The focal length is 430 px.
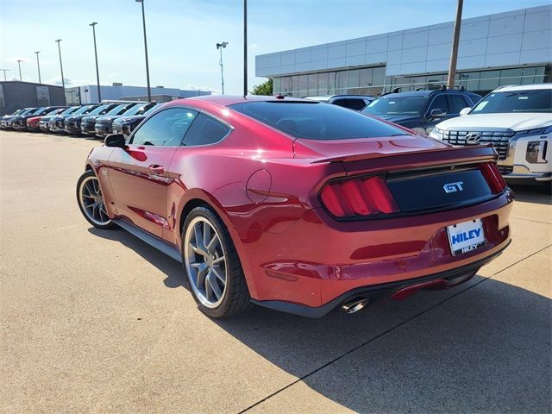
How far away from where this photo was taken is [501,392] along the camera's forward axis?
216 cm

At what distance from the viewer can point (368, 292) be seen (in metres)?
2.17

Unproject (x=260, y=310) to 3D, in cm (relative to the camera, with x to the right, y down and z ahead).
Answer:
(-11, 74, 309)

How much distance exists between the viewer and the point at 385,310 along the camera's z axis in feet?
9.95

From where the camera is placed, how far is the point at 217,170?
2762 millimetres

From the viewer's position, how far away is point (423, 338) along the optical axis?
105 inches

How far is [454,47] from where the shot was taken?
15617mm

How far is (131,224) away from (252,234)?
2.13m

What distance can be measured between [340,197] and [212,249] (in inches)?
42.1

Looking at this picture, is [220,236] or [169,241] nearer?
[220,236]

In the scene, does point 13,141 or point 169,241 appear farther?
point 13,141

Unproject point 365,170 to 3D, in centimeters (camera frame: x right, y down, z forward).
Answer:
(45, -19, 220)

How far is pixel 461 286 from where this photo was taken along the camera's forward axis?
3.37 metres

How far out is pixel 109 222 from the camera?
4891 millimetres

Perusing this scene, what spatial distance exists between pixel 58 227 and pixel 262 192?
3.84 metres

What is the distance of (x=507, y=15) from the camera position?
32656 mm

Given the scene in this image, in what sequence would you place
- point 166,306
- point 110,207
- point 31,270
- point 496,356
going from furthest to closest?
point 110,207
point 31,270
point 166,306
point 496,356

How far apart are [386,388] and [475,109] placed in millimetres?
7080

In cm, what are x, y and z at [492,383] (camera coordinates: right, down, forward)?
(112, 91, 223)

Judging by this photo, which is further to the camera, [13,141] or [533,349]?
[13,141]

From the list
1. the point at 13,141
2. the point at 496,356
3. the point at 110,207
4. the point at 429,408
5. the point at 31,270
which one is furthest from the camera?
the point at 13,141

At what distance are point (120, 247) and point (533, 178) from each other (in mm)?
5664

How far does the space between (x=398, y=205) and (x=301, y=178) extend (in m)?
0.53
